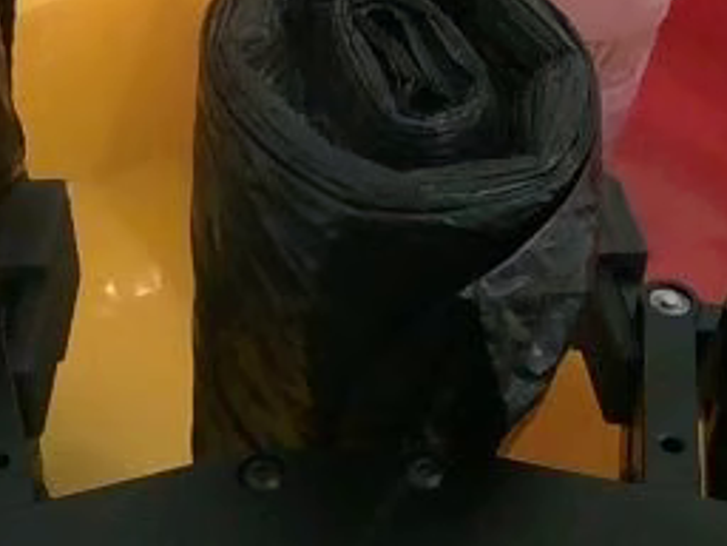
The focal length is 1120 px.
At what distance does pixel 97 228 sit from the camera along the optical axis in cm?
31.2

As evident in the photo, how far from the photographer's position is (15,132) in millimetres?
171

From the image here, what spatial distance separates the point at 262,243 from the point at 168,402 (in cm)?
17.1

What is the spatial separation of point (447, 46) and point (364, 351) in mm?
36

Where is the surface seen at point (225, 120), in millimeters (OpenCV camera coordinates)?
(-14, -16, 113)

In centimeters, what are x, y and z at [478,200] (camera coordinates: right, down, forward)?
(1.1, -0.7, 10.7)

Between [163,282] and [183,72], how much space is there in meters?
0.059

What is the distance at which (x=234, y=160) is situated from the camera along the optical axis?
0.375 feet

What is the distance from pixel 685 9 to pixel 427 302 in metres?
0.303

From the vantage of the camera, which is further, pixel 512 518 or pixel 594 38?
pixel 594 38

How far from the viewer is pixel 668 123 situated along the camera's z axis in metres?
0.378

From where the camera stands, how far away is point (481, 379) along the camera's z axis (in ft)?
0.446

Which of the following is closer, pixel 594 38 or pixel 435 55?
pixel 435 55

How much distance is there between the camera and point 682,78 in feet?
1.289

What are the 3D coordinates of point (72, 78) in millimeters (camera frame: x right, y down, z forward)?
(-80, -53, 297)

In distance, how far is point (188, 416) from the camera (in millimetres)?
279

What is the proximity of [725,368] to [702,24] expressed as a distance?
0.265 metres

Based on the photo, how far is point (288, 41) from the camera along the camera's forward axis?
0.120 m

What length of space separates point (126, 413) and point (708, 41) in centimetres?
24.0

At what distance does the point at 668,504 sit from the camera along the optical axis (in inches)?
4.90
